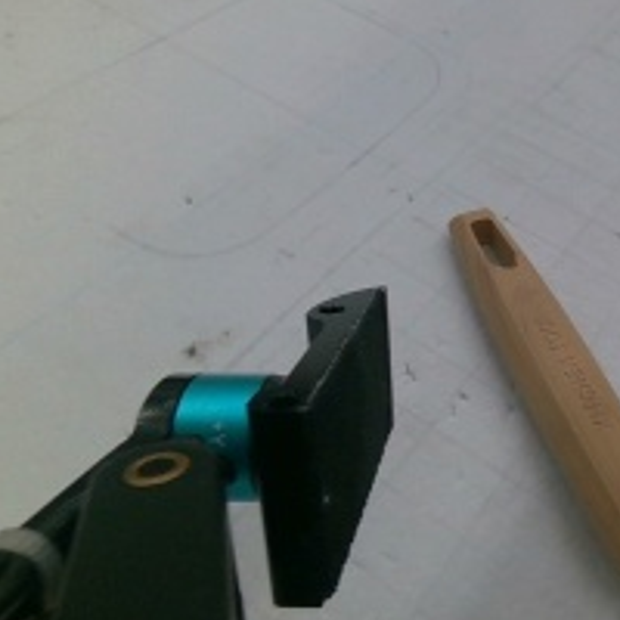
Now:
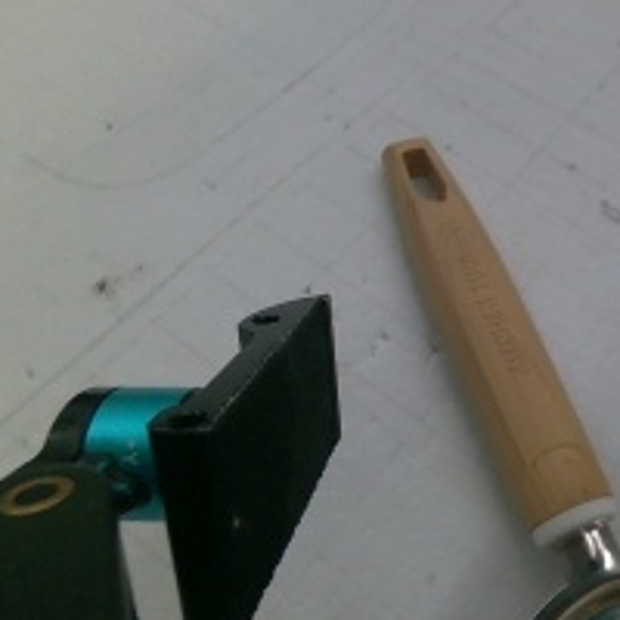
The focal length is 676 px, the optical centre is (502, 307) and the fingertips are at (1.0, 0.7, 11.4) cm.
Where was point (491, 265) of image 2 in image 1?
[564, 326]
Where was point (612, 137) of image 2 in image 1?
out of view
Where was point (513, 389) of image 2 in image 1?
[600, 441]
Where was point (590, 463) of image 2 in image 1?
out of view
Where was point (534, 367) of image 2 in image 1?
[617, 421]
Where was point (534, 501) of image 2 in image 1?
out of view
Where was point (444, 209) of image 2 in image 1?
[516, 274]
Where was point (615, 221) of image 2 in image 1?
out of view
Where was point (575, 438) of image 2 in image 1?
out of view
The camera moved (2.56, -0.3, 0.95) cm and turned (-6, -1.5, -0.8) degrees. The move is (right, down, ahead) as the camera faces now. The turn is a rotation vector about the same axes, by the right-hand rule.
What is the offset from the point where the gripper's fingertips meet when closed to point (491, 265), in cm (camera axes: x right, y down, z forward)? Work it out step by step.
Match in image 1: (564, 326)
Lens distortion: small
Without the rotation = (564, 326) rotated by (6, 1.5, 0.8) degrees = (582, 256)
Disparity in x = 582 - 491 = 91 px
Pixels from centre = 582 - 502 = 80 px
Depth = (focal length · move right - pixels from centre · move ahead) / disparity = (676 · 2.56 - 80 · 0.95) / 91 = (1730.56 - 76) / 91 = 1654.56 / 91 = 18.2 cm
Right of the camera = (x - centre x) · depth / focal length = (491 - 502) · 18.2 / 676 = -0.3 cm
Down from the camera = (y - centre y) · depth / focal length = (265 - 307) · 18.2 / 676 = -1.1 cm
Offset = (right, down, depth) - fingertips = (-0.3, -1.1, 18.2) - (1.0, 0.7, 11.4) = (-1.3, -1.8, 6.8) cm
Is that point where the fingertips would close? no
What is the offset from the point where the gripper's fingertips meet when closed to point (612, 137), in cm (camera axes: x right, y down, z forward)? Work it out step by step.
Match in image 1: out of view, so can't triangulate
Depth ≈ 23.1 cm
Right of the camera = (x - centre x) · depth / focal length = (612 - 502) · 23.1 / 676 = 3.8 cm
Down from the camera = (y - centre y) · depth / focal length = (137 - 307) · 23.1 / 676 = -5.8 cm
Offset = (right, down, depth) - fingertips = (3.8, -5.8, 23.1) - (1.0, 0.7, 11.4) = (2.8, -6.5, 11.7) cm
Is that point where the fingertips would close? no
